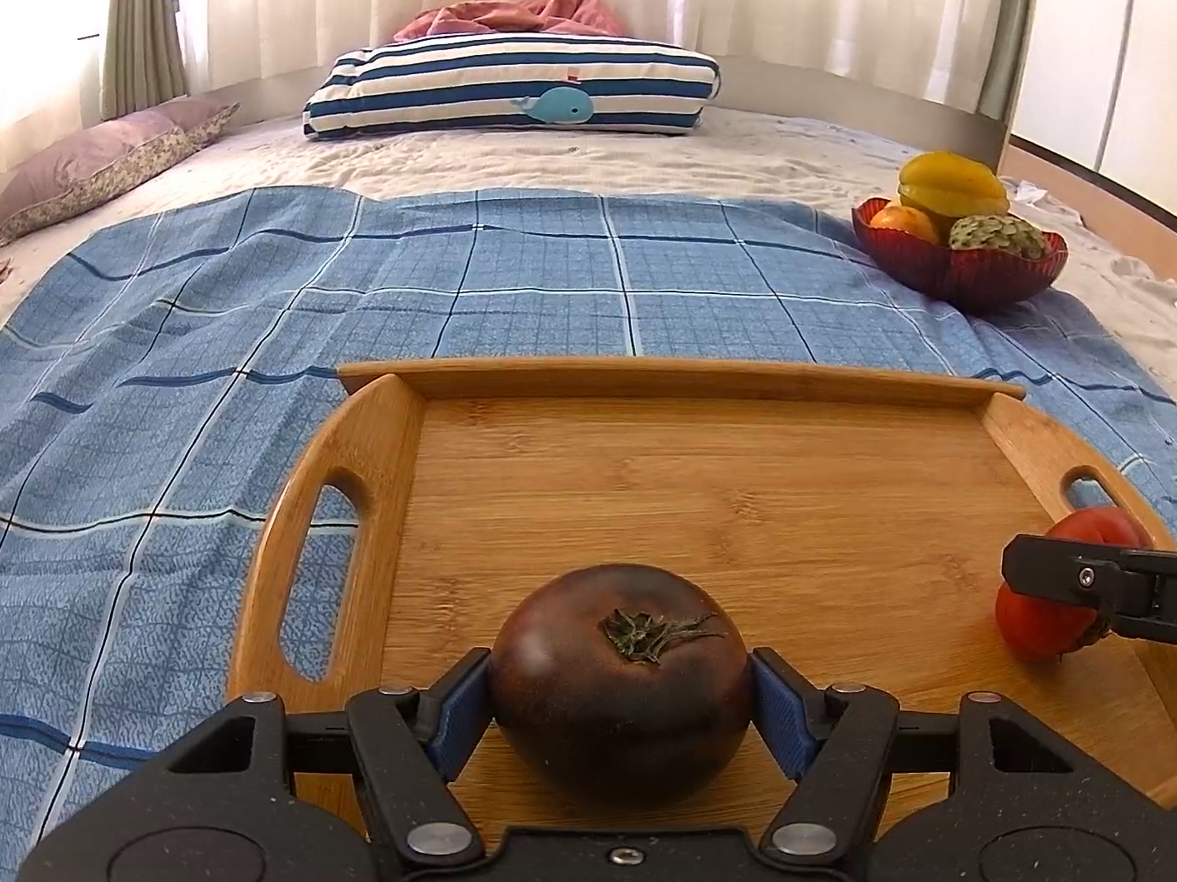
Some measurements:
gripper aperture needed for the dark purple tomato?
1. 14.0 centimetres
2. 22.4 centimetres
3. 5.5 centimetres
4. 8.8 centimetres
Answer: 3
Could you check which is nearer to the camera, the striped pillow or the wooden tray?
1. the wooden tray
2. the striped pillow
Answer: 1
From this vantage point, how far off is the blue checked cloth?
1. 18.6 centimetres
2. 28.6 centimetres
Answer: 2
